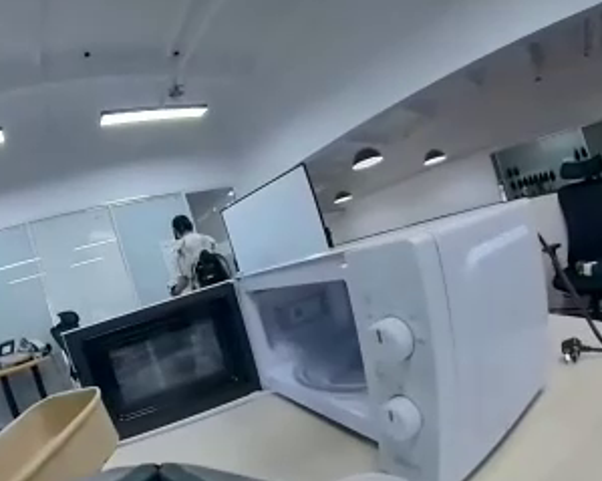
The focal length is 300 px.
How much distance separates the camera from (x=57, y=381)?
7.573ft

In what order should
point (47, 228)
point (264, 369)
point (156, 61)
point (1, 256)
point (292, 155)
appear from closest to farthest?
point (264, 369) < point (1, 256) < point (47, 228) < point (156, 61) < point (292, 155)

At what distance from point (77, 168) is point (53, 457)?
4.116 m

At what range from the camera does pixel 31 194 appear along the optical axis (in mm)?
2691

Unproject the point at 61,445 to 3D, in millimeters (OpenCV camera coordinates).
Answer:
(-141, 128, 120)

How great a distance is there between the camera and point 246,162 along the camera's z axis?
4588mm

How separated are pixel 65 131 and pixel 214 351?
4092 mm

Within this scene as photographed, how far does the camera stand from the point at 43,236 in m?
2.710

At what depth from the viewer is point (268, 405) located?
1.727 ft

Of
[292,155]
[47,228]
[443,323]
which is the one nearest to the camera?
[443,323]

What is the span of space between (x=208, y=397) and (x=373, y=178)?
4.693 m

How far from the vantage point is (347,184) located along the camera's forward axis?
5.169 meters

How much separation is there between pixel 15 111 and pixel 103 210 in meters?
1.607

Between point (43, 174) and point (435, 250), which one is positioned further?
point (43, 174)

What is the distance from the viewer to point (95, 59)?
8.739 feet

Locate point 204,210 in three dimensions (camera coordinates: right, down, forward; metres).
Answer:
(-1.365, -0.477, 4.398)

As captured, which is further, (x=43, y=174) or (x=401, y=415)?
(x=43, y=174)

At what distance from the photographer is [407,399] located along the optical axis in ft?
0.860

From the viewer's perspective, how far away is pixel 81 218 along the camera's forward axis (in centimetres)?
308.7

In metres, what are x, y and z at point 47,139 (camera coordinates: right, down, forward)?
(-2.951, -1.477, 2.932)

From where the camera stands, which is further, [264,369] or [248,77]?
[248,77]

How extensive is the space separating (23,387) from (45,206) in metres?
2.189

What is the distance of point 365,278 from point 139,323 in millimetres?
403
